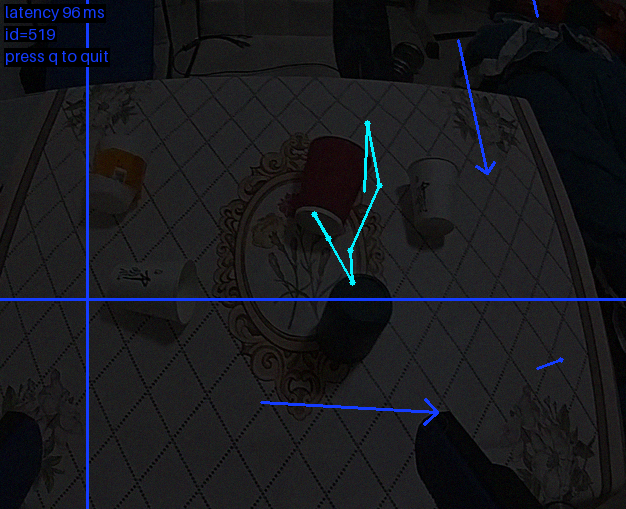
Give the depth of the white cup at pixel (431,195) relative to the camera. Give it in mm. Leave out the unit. 586
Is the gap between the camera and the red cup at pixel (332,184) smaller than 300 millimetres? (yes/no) no
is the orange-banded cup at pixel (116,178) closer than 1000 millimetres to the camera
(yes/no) yes
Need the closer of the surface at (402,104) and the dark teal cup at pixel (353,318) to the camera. dark teal cup at pixel (353,318)
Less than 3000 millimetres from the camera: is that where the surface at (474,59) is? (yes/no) yes
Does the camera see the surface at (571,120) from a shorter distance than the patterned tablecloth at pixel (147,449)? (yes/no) no
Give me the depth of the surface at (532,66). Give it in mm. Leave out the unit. 1537
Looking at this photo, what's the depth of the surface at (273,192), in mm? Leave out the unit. 629
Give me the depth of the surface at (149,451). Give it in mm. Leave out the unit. 445
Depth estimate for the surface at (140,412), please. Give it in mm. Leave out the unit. 466
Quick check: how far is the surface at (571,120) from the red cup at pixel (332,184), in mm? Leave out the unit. 1251
